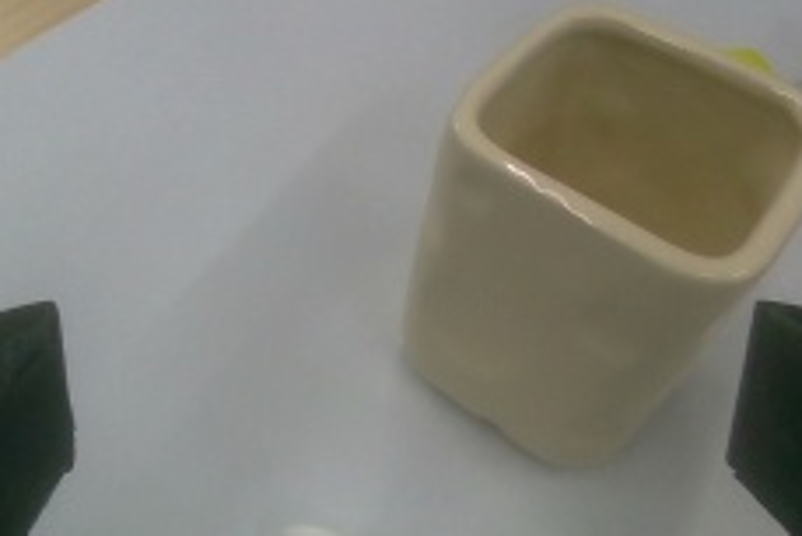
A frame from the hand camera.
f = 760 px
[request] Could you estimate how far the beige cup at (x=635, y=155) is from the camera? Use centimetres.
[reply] 23.7 centimetres
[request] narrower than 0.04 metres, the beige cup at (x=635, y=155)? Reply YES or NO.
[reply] NO
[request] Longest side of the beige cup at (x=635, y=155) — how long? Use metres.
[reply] 0.123 metres
